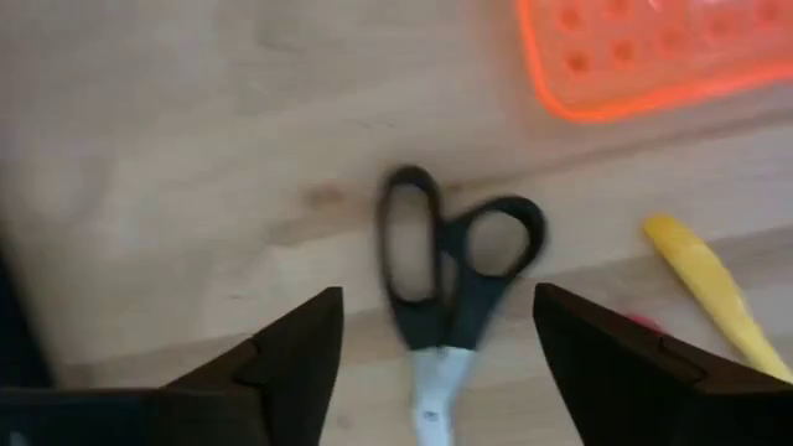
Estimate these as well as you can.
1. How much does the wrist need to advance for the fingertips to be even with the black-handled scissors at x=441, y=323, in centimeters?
6.1 cm from the fingertips.
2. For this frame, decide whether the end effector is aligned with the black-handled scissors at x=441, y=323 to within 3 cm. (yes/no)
No.
